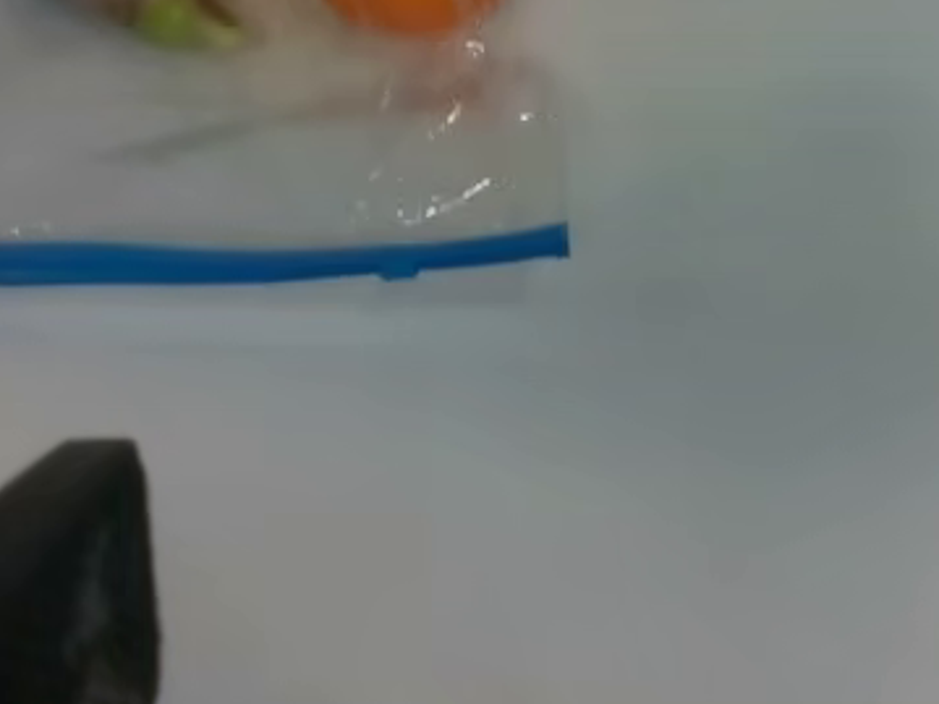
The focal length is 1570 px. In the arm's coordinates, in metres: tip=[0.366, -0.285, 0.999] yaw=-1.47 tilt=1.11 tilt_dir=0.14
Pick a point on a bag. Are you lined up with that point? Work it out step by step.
Bag: pixel (155, 108)
Going straight down, the gripper lands: below the image
Gap right in the image ≈ -0.167 m
Gap up in the image ≈ 0.297 m
Image right, in the arm's axes = (cos(yaw), sin(yaw)) = (cos(-1.47), sin(-1.47)) = (0.101, -0.995)
Image up, in the arm's axes = (-sin(yaw), cos(yaw)) = (0.995, 0.101)
Move = gap right × image right + gap up × image up = -0.167 × (0.101, -0.995) + 0.297 × (0.995, 0.101) = (0.279, 0.196) m
Target = tip + move = (0.366, -0.285) + (0.279, 0.196) = (0.645, -0.089) m
Distance to move = √(0.279² + 0.196²) = 0.341 m
Lined up (within 0.02 m)? 0.341 ≥ 0.02, so no
